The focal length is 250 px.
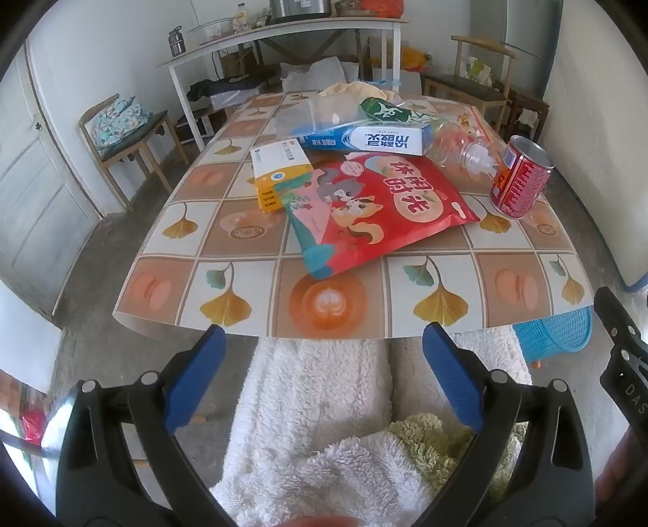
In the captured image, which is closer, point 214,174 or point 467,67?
point 214,174

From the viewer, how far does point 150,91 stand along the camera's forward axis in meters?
1.096

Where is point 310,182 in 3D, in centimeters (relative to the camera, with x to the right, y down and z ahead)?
(-1.5, -7.3, 23.3)

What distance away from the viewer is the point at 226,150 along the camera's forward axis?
39.9cm

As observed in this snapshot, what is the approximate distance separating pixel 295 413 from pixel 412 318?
0.430ft

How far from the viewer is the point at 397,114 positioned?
31.2 centimetres

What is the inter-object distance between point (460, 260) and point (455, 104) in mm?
543

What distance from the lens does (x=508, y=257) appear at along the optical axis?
21.7 cm

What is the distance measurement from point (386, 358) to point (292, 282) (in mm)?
118

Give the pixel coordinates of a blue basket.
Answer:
[555,330]

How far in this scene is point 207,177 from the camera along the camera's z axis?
0.347 m

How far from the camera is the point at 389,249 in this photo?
0.667 ft

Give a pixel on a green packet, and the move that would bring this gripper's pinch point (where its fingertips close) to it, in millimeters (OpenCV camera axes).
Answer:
(385, 110), offset (91, -259, 191)

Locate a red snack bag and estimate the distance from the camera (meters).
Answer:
(377,207), 0.219 meters

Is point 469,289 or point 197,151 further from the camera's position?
point 197,151

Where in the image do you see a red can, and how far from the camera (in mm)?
[521,176], 204 mm

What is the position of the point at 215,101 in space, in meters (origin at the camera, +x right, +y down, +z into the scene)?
(-0.613, -0.872, 1.089)

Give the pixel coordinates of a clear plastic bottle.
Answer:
(462, 152)

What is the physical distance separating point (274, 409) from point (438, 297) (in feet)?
0.576

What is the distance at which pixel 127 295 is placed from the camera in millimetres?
221

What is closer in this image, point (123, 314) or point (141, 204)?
point (123, 314)

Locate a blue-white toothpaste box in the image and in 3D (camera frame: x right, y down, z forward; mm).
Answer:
[369, 140], at (54, -145, 279)

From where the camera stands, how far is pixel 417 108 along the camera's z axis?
47.8cm
